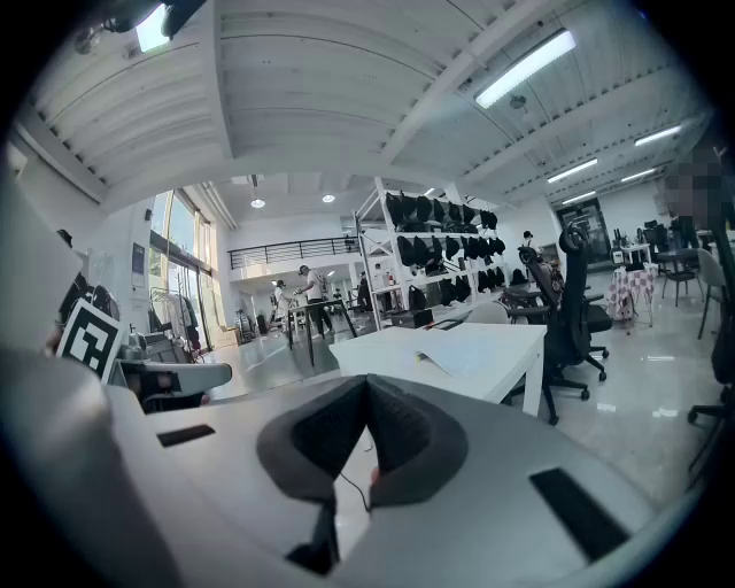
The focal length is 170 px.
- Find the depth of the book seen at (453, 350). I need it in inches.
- Around 19.7 inches
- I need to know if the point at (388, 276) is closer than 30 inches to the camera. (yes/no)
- No
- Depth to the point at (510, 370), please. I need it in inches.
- Around 11.8 inches
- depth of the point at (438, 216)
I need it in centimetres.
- Around 159.7 centimetres
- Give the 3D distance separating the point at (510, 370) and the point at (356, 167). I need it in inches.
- Around 97.3 inches
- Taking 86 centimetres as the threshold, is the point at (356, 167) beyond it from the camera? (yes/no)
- Yes
